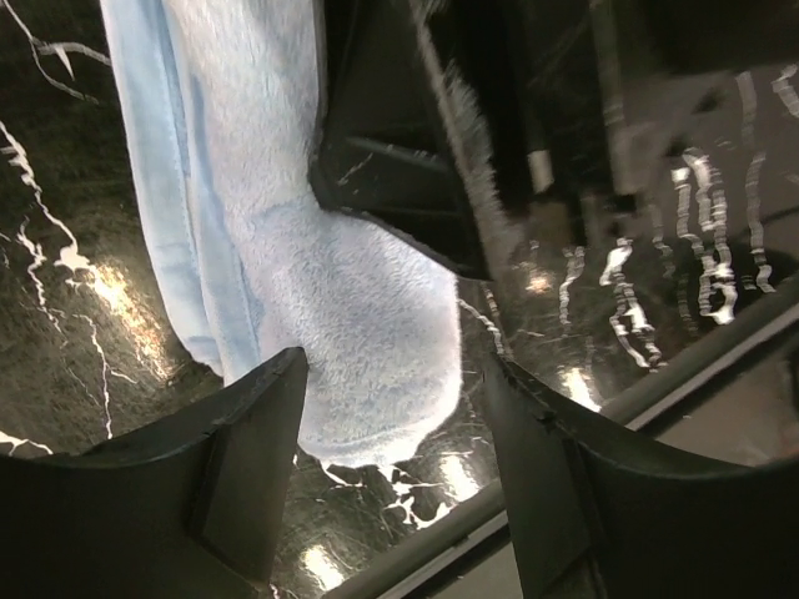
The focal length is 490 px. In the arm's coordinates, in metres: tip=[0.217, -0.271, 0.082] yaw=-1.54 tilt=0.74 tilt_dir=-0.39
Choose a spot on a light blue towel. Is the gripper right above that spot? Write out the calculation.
Light blue towel: pixel (265, 273)
Where the gripper would land: (373, 346)
Gap right in the picture ≈ -0.034 m
Gap up in the picture ≈ 0.025 m
Picture right, in the arm's axes = (cos(yaw), sin(yaw)) = (cos(-1.54), sin(-1.54)) = (0.031, -1.000)
Picture up, in the arm's axes = (-sin(yaw), cos(yaw)) = (1.000, 0.031)
Move = gap right × picture right + gap up × picture up = -0.034 × (0.031, -1.000) + 0.025 × (1.000, 0.031) = (0.024, 0.035) m
Target = tip + move = (0.217, -0.271) + (0.024, 0.035) = (0.241, -0.236) m
Distance to move = √(0.024² + 0.035²) = 0.042 m
Lined up (within 0.02 m)? 0.042 ≥ 0.02, so no
